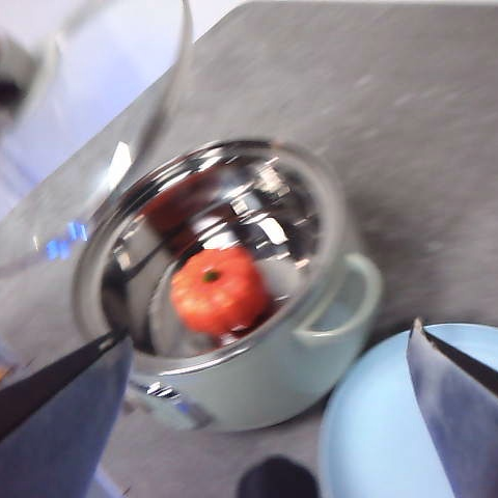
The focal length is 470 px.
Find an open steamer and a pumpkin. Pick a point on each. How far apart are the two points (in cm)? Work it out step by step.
Open steamer: pixel (274, 383), depth ≈ 33.2 cm
Pumpkin: pixel (219, 291), depth ≈ 37.4 cm
Gap across the image ≈ 7.6 cm
Depth gap = 37.4 - 33.2 = 4.2 cm
Straight-line distance = √(gap across the image² + depth gap²) = √(7.6² + 4.2²) = 8.7 cm
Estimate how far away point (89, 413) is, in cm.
10.7
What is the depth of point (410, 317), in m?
0.419
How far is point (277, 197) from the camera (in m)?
0.443
